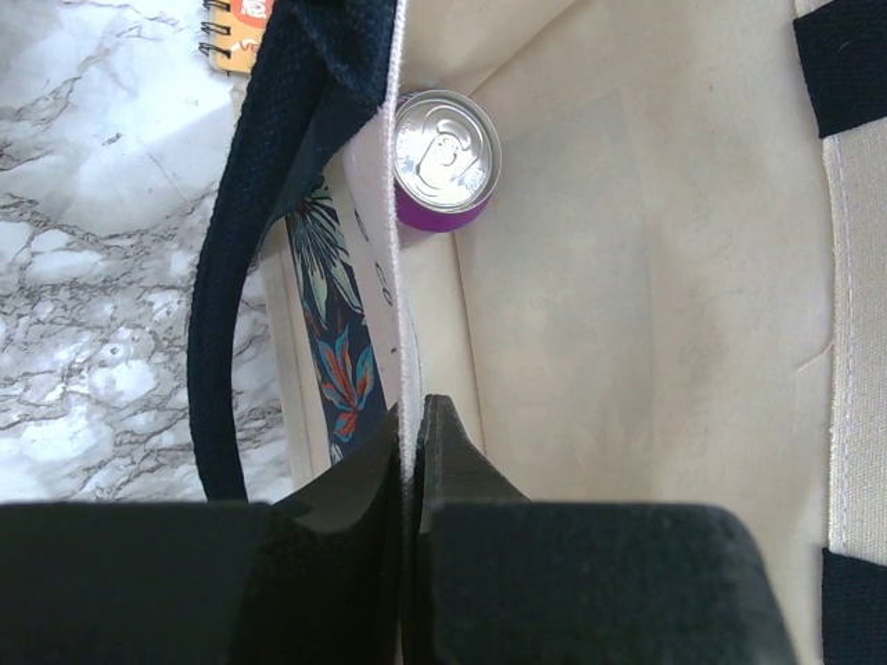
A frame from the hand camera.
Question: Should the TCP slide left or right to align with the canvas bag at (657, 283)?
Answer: Right.

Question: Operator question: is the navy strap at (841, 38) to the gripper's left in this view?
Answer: No.

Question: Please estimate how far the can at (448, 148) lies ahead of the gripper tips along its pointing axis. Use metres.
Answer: 0.137 m.

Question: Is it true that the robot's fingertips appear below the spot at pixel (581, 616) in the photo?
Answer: No.

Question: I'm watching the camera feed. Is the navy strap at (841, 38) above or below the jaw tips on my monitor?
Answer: Above.

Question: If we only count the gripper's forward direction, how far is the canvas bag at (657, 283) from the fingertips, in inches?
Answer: 4.0 in.

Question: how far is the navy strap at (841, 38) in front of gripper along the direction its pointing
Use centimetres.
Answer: 9.6 cm.

